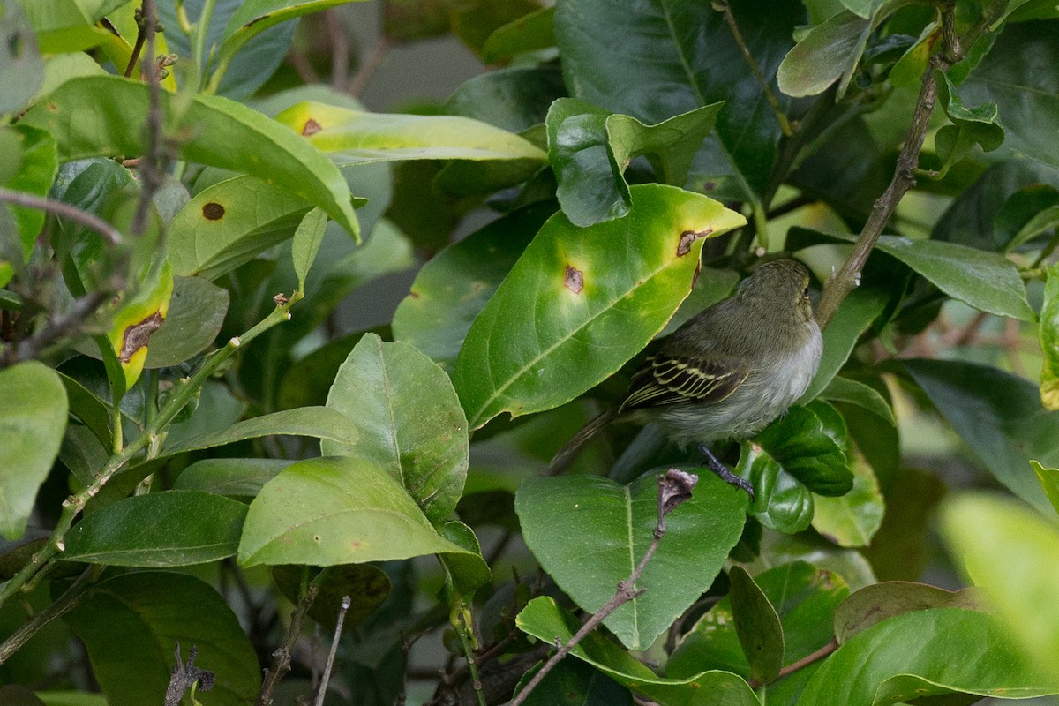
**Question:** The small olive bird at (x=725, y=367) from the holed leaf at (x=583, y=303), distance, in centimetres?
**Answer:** 17.7 centimetres

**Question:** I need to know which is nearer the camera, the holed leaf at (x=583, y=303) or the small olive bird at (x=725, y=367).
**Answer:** the holed leaf

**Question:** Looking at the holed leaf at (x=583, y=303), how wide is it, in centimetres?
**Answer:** 4.0 centimetres

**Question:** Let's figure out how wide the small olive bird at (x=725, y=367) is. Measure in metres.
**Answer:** 0.047 metres

